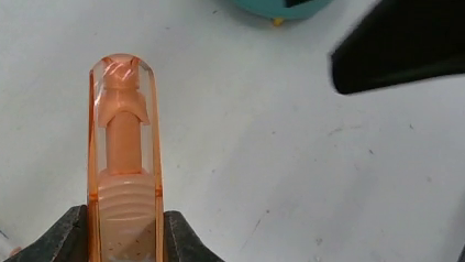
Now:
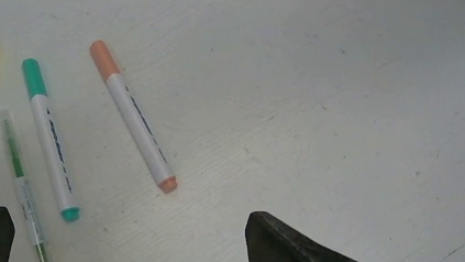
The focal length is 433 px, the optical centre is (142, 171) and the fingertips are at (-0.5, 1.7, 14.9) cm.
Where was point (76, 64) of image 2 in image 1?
out of view
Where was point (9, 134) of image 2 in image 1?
out of view
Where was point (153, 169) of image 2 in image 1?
out of view
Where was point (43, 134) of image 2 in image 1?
out of view
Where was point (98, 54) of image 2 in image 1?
out of view
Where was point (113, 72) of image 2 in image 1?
out of view
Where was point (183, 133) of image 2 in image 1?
[15, 208]
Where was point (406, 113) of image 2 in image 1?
[190, 127]
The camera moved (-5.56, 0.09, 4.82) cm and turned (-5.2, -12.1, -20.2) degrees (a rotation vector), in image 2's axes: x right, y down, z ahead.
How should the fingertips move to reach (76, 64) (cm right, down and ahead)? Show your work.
In image 1: out of view, so can't triangulate
Depth by eye ≈ 32.5 cm
Right of the camera = (x - centre x) · depth / focal length = (76 - 142) · 32.5 / 433 = -5.0 cm
Down from the camera = (y - centre y) · depth / focal length = (64 - 171) · 32.5 / 433 = -8.0 cm
From the fingertips = (right, down, depth) - fingertips = (-5.0, -8.0, 32.5) - (-0.5, 1.7, 14.9) = (-4.5, -9.7, 17.6) cm
Would closing now pinch that exact spot? no
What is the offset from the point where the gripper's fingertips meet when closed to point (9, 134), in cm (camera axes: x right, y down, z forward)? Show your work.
In image 1: out of view, so can't triangulate
Depth by eye ≈ 30.9 cm
Right of the camera = (x - centre x) · depth / focal length = (9 - 142) · 30.9 / 433 = -9.5 cm
Down from the camera = (y - centre y) · depth / focal length = (134 - 171) · 30.9 / 433 = -2.6 cm
From the fingertips = (right, down, depth) - fingertips = (-9.5, -2.6, 30.9) - (-0.5, 1.7, 14.9) = (-9.0, -4.3, 16.0) cm
Would closing now pinch that exact spot? no
